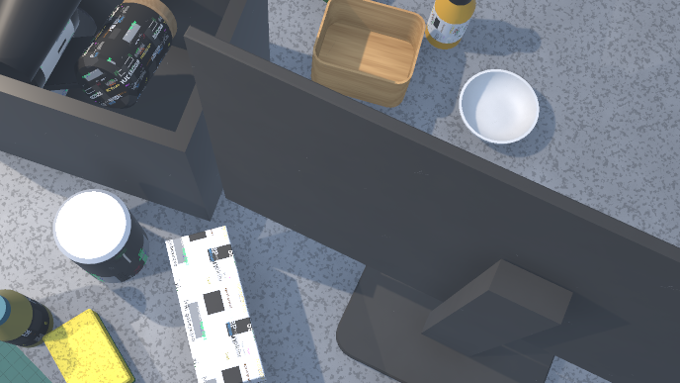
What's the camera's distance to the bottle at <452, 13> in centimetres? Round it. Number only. 83
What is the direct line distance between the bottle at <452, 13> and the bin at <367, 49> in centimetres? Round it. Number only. 11
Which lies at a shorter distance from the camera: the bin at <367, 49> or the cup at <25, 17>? cup
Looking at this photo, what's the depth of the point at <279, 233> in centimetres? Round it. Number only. 82
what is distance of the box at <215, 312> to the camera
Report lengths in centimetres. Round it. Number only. 69
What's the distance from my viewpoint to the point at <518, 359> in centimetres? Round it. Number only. 79
